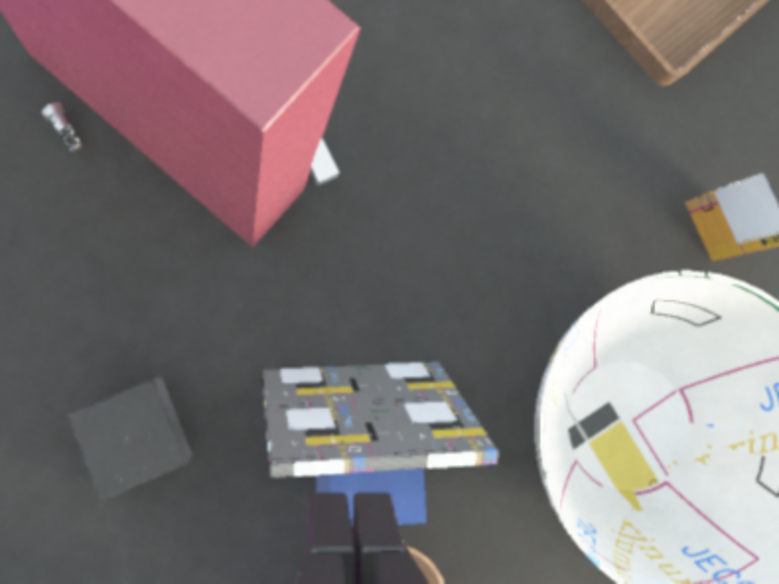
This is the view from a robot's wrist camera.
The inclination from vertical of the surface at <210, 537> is 90°.
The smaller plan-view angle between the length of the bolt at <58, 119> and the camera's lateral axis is 57°.
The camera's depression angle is 79°.
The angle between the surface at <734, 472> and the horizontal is 55°.
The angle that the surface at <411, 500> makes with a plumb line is 90°.
